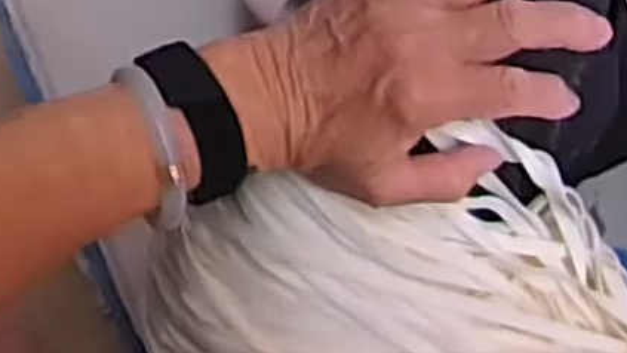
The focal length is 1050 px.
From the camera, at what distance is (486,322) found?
1.574ft

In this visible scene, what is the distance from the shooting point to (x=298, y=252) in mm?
478

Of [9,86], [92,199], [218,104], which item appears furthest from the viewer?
[9,86]

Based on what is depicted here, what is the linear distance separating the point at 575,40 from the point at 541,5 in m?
0.02

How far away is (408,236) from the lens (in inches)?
18.20

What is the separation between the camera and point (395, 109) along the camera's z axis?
0.42 meters

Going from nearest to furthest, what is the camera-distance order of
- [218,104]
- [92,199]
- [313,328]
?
[92,199] < [218,104] < [313,328]

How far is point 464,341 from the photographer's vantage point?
47.6cm

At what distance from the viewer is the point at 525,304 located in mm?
488

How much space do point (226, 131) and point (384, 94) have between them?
6.6 centimetres

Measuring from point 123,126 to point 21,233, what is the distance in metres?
0.06

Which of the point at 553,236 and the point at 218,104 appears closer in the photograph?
the point at 218,104

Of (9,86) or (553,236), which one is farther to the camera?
(9,86)

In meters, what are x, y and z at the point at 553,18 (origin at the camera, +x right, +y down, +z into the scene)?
(0.095, -0.063, 0.418)

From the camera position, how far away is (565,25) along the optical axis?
421mm

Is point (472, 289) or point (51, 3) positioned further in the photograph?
point (51, 3)

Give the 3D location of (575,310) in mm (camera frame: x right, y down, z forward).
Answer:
(127, 65, 501)

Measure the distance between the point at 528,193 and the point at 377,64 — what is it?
0.345ft

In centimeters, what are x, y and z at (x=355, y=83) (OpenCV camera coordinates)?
(1.7, -3.7, 42.7)

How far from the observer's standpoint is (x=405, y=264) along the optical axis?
1.527 ft

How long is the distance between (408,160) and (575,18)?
0.291 ft

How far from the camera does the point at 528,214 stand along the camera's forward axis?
18.85 inches
